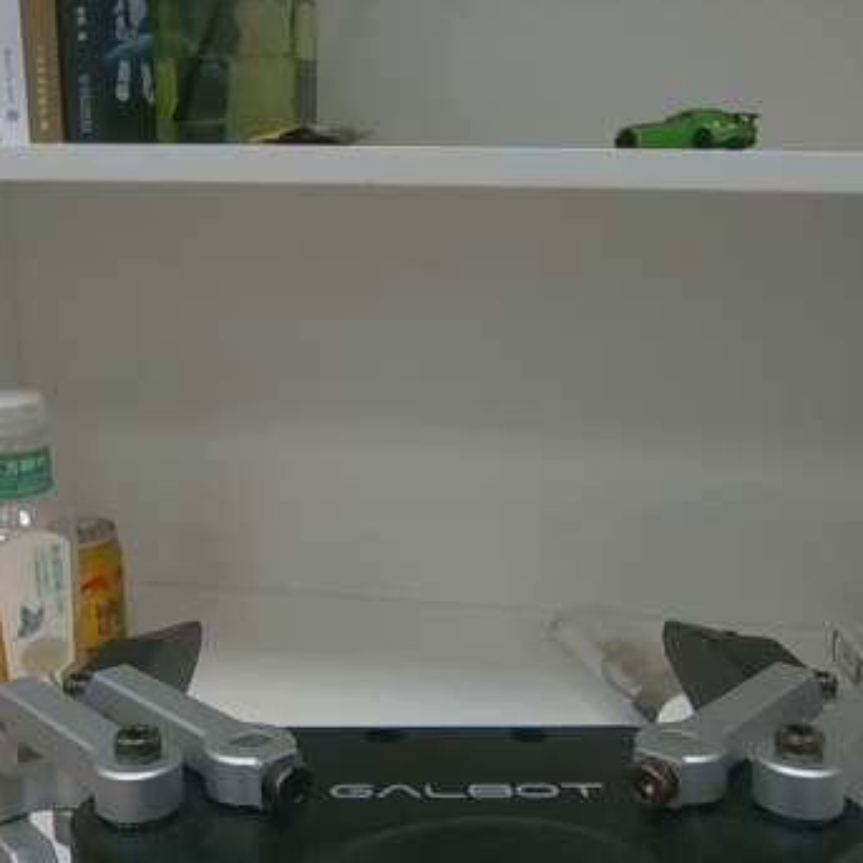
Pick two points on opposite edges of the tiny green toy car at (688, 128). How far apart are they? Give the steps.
Physical span ≈ 7.5 cm
Endpoints: (622, 128), (756, 128)
Span in the image = 756 - 622 = 134 px
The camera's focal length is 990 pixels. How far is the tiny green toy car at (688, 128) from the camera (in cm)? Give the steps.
Distance = focal length × physical span / span in the image = 990 × 7.5 / 134 = 55.4 cm
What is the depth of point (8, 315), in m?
0.760
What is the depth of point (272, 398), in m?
0.760
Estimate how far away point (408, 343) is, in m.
0.734
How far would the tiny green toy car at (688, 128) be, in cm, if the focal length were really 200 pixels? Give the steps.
Distance = focal length × physical span / span in the image = 200 × 7.5 / 134 = 11.2 cm
